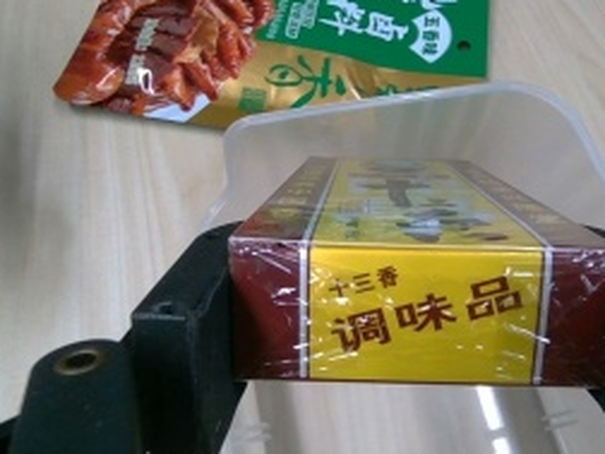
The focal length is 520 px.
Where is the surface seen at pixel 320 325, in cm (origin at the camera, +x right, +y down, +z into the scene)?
(0.3, 1.5, 8.0)

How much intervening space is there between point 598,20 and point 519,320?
0.33 m

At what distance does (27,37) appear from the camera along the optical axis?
31.1 cm

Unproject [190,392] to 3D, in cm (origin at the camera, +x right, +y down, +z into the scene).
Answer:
(-1.4, 2.2, 7.1)

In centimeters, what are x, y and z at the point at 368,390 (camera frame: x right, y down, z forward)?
(3.0, 7.2, 22.8)

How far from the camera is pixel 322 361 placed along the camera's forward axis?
0.08 m

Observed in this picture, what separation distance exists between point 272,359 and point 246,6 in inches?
10.65

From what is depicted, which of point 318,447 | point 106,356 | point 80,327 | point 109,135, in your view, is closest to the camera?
point 106,356

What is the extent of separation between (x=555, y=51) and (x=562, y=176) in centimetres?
16.5

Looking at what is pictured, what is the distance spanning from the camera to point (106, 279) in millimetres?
250

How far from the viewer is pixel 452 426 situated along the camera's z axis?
22.1 cm

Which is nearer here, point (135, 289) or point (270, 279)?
point (270, 279)

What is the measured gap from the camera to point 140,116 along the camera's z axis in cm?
28.3

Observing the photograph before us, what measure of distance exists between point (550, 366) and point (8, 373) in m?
0.23

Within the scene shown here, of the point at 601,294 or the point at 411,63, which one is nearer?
the point at 601,294

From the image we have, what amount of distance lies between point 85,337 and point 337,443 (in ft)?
0.39

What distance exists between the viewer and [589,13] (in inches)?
12.88

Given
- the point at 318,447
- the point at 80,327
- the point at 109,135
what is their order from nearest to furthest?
the point at 318,447
the point at 80,327
the point at 109,135

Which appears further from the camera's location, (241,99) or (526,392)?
(241,99)

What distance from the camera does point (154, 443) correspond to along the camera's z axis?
74mm

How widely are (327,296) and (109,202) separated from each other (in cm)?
21.3

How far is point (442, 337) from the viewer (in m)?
0.08

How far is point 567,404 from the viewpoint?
0.703 feet
